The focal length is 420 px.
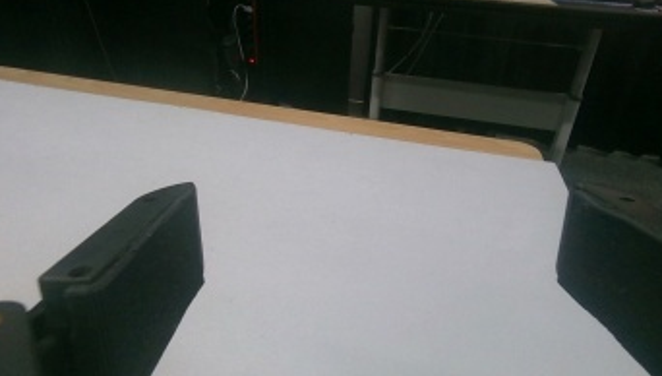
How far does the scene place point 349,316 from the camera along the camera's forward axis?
0.751 feet

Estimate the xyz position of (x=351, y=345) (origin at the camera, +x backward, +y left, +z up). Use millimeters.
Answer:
(-212, -10, -79)

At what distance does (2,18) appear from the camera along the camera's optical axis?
49.95 inches

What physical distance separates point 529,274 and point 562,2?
1120 millimetres

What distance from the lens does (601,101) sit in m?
2.107

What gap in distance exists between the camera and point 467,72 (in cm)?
209.8

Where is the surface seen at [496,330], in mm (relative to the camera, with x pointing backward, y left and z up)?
(-227, -89, -76)

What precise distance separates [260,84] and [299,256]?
7.109 ft

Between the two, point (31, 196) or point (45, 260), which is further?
point (31, 196)

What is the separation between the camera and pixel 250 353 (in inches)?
8.05

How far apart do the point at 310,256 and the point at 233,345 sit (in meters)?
0.079

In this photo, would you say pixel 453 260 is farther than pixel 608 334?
Yes

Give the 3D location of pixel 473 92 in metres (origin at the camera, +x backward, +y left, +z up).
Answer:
(-1.733, -0.592, 0.399)

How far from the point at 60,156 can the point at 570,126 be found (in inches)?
68.81

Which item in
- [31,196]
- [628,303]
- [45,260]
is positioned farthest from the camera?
[31,196]

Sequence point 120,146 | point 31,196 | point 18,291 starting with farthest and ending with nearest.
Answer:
point 120,146 > point 31,196 > point 18,291

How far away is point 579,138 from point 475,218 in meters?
2.272

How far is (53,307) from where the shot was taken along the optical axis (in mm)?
58

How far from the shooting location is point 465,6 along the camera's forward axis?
1040mm

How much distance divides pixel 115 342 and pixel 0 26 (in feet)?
5.404

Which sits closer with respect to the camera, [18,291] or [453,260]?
[18,291]

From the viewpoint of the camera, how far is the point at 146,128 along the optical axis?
0.422m

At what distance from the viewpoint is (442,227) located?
30.7 centimetres
